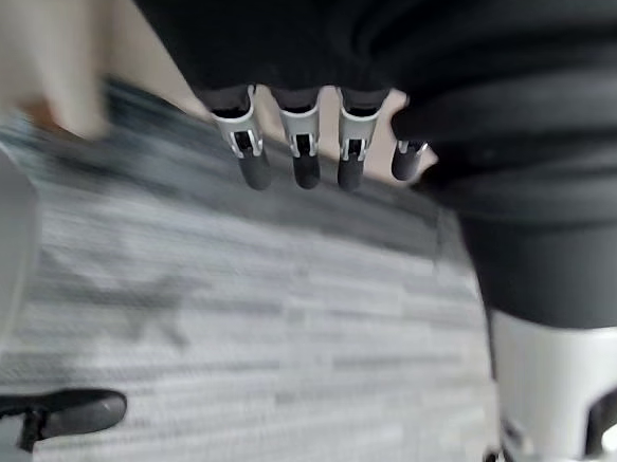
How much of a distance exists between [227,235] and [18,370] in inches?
13.96

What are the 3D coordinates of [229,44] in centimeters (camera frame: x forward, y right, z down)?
(7.2, -1.7, -4.1)

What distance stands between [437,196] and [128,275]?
22.80 inches

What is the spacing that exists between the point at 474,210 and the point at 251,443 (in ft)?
2.432

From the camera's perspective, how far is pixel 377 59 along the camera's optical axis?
0.061m

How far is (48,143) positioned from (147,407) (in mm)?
447

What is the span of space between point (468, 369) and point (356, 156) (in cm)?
110.7

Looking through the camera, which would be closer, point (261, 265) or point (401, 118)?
point (401, 118)

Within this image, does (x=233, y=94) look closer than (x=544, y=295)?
No

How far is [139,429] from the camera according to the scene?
54.9 cm

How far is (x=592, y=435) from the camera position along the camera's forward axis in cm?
6.3

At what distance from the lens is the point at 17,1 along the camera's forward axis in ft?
0.909

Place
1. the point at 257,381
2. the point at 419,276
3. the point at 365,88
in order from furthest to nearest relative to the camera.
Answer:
the point at 419,276, the point at 257,381, the point at 365,88

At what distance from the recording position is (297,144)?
0.515 ft

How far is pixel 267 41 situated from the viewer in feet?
0.227

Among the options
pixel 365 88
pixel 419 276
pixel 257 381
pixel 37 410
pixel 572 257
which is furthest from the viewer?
pixel 419 276

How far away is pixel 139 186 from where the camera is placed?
0.548 metres

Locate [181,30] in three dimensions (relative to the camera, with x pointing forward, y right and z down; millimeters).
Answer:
(70, -27, -43)

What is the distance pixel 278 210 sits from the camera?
671 millimetres

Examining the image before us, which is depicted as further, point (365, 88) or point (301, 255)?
point (301, 255)

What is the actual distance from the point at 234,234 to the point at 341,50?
581mm

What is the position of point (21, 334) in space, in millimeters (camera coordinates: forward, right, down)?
(475, -410, 149)

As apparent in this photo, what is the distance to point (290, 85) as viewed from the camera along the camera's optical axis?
8.2cm
